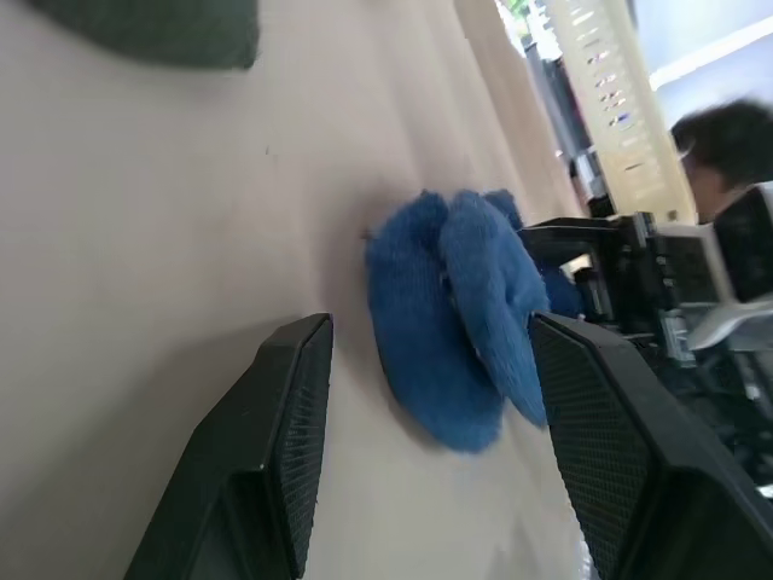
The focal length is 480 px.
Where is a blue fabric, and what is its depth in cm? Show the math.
Location: (436, 375)
Endpoints: (394, 215), (462, 451)
Apparent span = √((462 - 394)² + (451 - 215)²) = 246 px
Real span ≈ 7.1 cm
Depth = focal length × real span / apparent span = 480 × 7.1 / 246 = 13.9 cm
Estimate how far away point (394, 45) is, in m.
0.217
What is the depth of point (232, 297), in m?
0.092
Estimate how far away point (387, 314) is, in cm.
13.0
